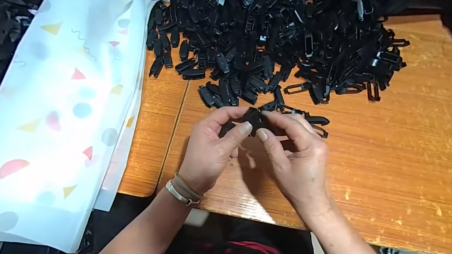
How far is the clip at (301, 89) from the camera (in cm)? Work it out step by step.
Edge pixels: (283, 91), (311, 85)
Real span ≈ 6.2 cm
Apparent span = √((311 − 283)² + (91 − 85)²) = 29 px
Focal length ≈ 200 px
Depth = focal length × real span / apparent span = 200 × 6.2 / 29 = 42.8 cm
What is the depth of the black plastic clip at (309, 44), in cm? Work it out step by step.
Edge pixels: (308, 32), (309, 57)
Real span ≈ 5.5 cm
Apparent span = √((309 − 308)² + (57 − 32)²) = 25 px
Depth = focal length × real span / apparent span = 200 × 5.5 / 25 = 44.0 cm
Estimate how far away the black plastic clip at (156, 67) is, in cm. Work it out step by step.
Edge pixels: (159, 56), (150, 76)
Real span ≈ 4.8 cm
Apparent span = √((159 − 150)² + (76 − 56)²) = 22 px
Depth = focal length × real span / apparent span = 200 × 4.8 / 22 = 43.6 cm
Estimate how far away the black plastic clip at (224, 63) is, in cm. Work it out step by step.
Edge pixels: (218, 54), (227, 73)
Real span ≈ 4.5 cm
Apparent span = √((227 − 218)² + (73 − 54)²) = 21 px
Depth = focal length × real span / apparent span = 200 × 4.5 / 21 = 42.9 cm
